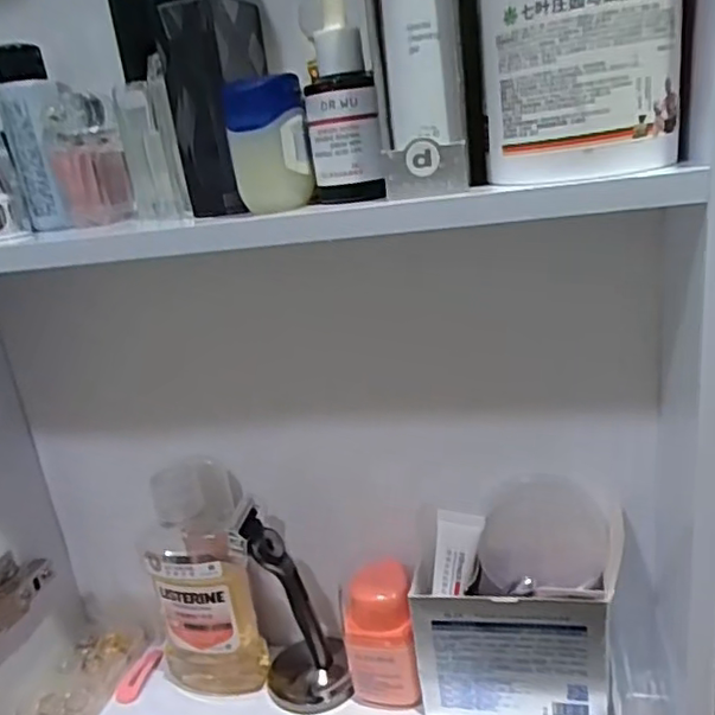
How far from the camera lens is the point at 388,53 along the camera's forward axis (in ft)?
1.02

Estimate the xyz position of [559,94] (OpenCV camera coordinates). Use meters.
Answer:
(0.083, -0.109, 0.291)

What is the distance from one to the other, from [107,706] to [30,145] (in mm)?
392

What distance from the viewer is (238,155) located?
33.6 cm

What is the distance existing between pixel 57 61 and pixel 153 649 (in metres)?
0.44

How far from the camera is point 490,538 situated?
46.2cm

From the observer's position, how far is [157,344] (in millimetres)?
623

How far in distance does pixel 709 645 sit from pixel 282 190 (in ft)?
1.03

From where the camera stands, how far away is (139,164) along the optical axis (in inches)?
16.23

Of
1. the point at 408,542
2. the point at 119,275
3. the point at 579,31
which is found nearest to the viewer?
the point at 579,31

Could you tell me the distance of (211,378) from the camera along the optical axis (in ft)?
2.14

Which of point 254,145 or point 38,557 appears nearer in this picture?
point 254,145

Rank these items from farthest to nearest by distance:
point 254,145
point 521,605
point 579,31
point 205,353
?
1. point 205,353
2. point 521,605
3. point 254,145
4. point 579,31

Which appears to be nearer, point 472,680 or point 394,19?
point 394,19

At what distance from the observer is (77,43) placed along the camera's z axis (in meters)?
0.43

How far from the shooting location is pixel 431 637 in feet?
1.41

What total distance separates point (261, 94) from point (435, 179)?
0.09 metres

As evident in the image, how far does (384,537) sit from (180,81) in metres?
0.32

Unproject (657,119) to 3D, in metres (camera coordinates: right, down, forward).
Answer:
(0.126, -0.100, 0.294)

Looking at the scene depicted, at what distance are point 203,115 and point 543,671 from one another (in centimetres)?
38.0

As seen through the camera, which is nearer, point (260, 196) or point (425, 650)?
point (260, 196)

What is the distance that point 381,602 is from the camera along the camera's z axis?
44.6cm

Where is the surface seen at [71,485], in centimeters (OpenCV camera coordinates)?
(-23.5, 10.5, 56.2)
